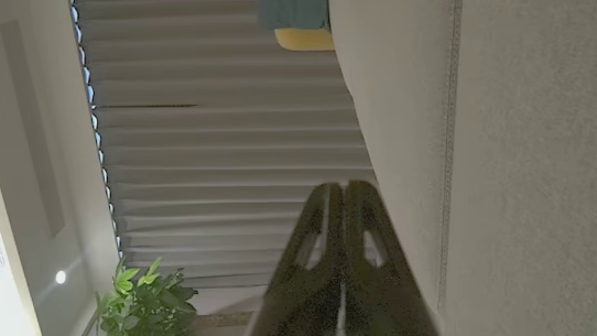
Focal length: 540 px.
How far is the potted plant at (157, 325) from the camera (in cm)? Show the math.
Actual size ≈ 61.1 cm
Opposite edges: (96, 331), (191, 323)
Size in pixels = √((191 - 96)² + (331 - 323)²) = 95 px
Depth = focal length · actual size / size in pixels = 540 · 61.1 / 95 = 347.3 cm
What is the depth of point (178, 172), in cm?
411.6
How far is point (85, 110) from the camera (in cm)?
391.4
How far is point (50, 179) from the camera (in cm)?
397.6
